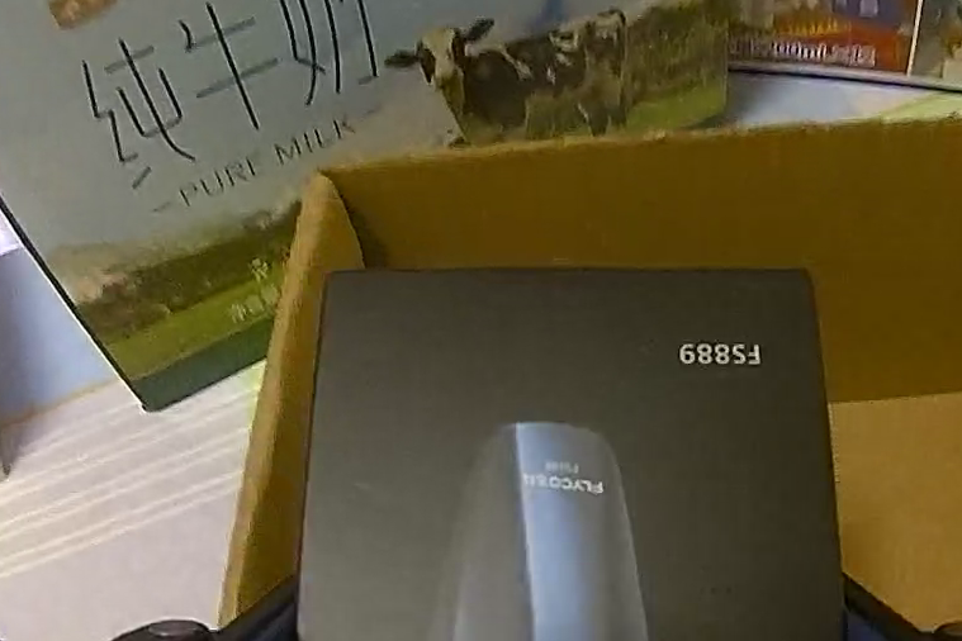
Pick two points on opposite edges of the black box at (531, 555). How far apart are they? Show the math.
Actual span ≈ 7.6 cm
Edges: (301, 554), (839, 558)
Span in pixels = √((839 - 301)² + (558 - 554)²) = 538 px
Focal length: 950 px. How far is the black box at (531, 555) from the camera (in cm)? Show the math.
Distance = focal length × actual span / span in pixels = 950 × 7.6 / 538 = 13.4 cm
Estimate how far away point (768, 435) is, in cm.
13.4
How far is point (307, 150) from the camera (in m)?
0.305
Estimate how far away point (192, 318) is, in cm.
33.1
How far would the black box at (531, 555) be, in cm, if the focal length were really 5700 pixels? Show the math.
Distance = focal length × actual span / span in pixels = 5700 × 7.6 / 538 = 80.5 cm
